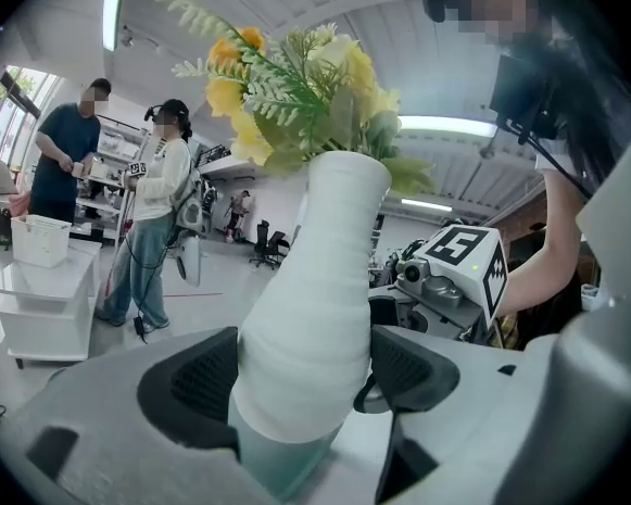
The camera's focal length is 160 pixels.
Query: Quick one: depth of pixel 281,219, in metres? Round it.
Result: ~4.59 metres.
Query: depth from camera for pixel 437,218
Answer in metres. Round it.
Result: ~4.38 metres.
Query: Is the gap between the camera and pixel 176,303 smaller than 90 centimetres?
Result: Nope.
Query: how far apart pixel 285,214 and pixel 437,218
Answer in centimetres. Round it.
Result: ~460 centimetres.
